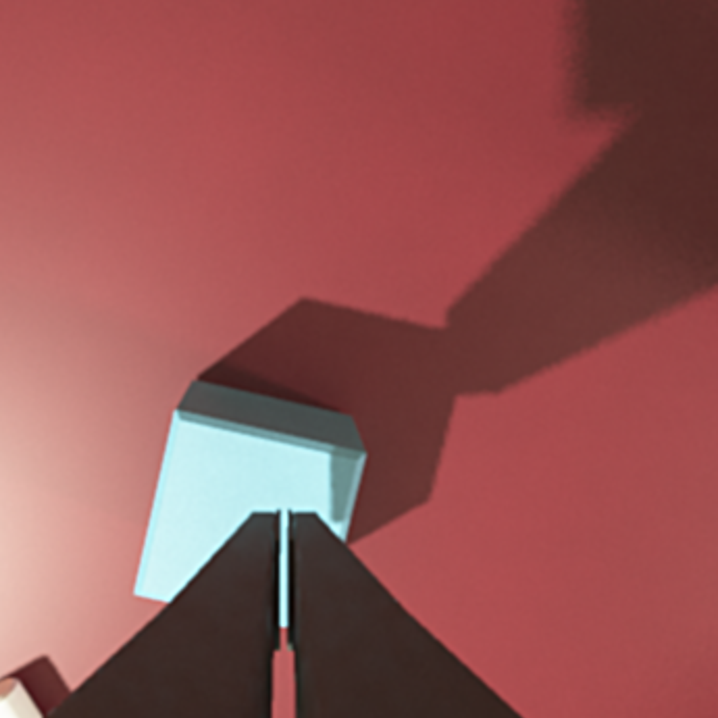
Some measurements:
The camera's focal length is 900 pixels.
Hey, is the block at (240, 475) within 1 cm of your fingertips right now?
Options: Yes | No
No
Left or right: which way must the jaws travel to line up with point (614, 317)?
Options: left | right
right
How far apart sideways are the gripper tips and point (344, 130), and in what direction?
1.3 cm to the right.
what's the forward distance to point (614, 317) from the fingertips along the gripper's pointing direction
Options: 2.8 cm | 5.4 cm | 10.4 cm | 1.4 cm
5.4 cm
